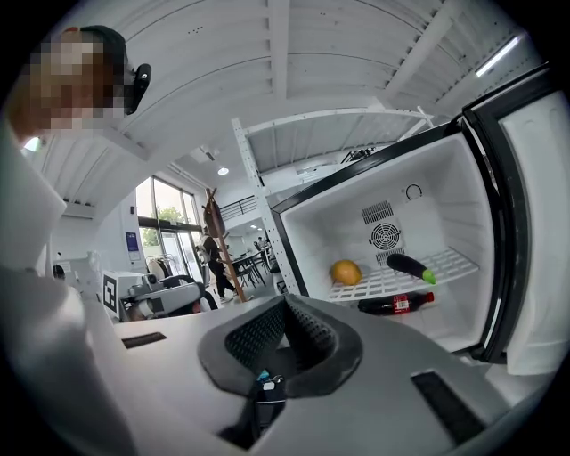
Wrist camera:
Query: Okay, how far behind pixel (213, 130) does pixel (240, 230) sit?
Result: 4.85 m
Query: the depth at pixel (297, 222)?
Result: 0.32 m
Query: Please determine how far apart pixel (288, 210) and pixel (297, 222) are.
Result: 0.05 m
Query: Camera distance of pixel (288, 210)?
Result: 0.28 m
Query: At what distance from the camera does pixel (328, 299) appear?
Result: 0.30 m
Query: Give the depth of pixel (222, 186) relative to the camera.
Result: 6.21 m
